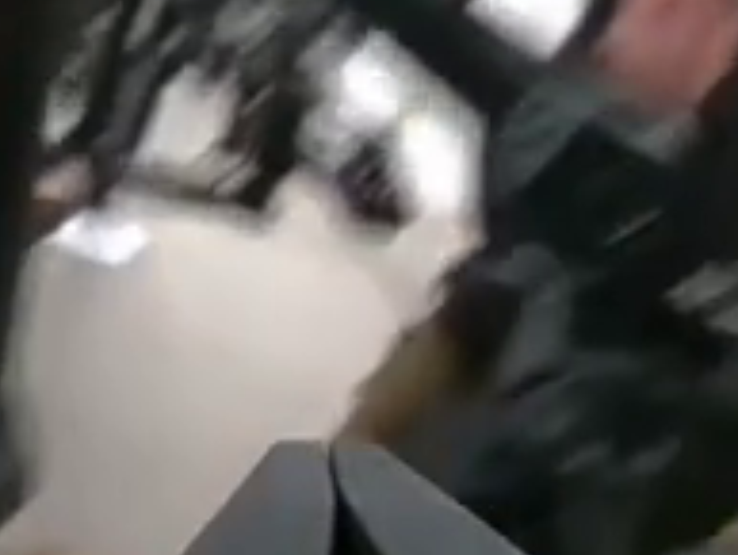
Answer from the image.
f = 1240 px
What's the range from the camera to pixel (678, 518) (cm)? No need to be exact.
Pixel (678, 518) sits about 42 centimetres away.
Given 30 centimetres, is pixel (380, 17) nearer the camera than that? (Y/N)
N.
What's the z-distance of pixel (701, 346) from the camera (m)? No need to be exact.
Looks like 0.46 metres.
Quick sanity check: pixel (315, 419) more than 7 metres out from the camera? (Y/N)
N.
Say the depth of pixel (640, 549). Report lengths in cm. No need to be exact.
The depth is 41 centimetres.
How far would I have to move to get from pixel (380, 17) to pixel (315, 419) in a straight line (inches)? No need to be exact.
Roughly 114 inches in a straight line.
